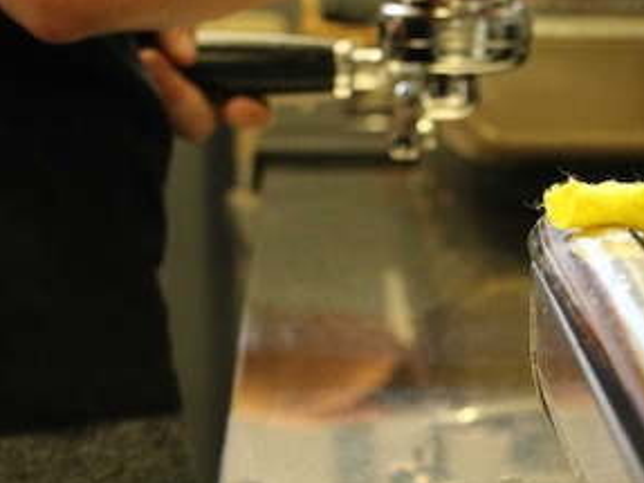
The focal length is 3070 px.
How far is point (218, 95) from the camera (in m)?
1.56
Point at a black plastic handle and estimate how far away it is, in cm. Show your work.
Location: (263, 66)
Opposite edges: (185, 73), (335, 61)
Size in the image = sqrt((335 - 185)**2 + (73 - 61)**2) = 150 px
True size ~ 7.6 cm
Depth = focal length * true size / size in the image = 3070 * 7.6 / 150 = 155.5 cm
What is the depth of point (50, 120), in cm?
129.5
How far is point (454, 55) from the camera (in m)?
1.48
